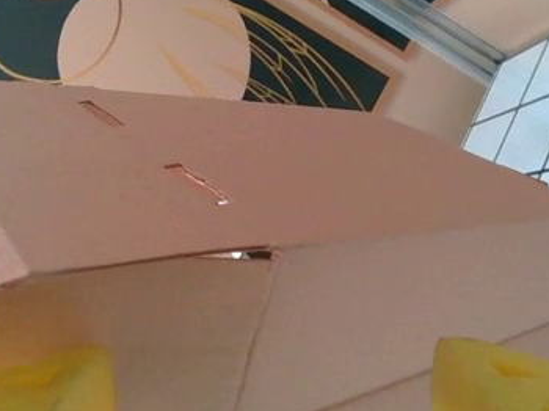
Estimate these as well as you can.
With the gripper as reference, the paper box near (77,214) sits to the left.
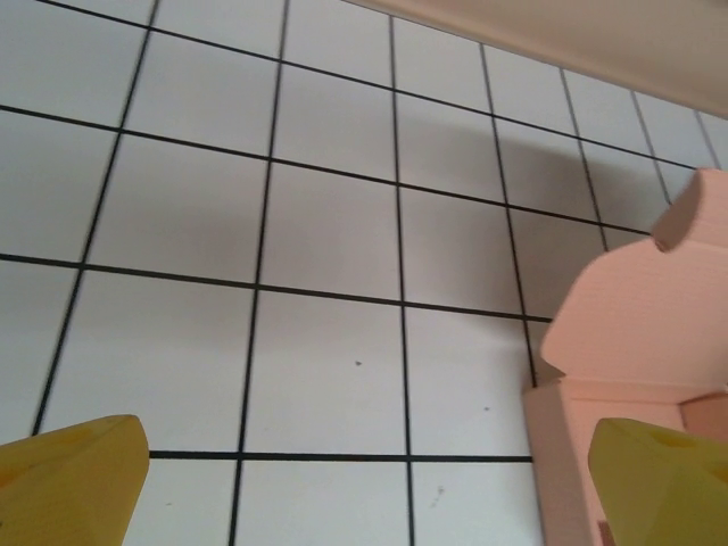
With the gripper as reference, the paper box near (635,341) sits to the right.
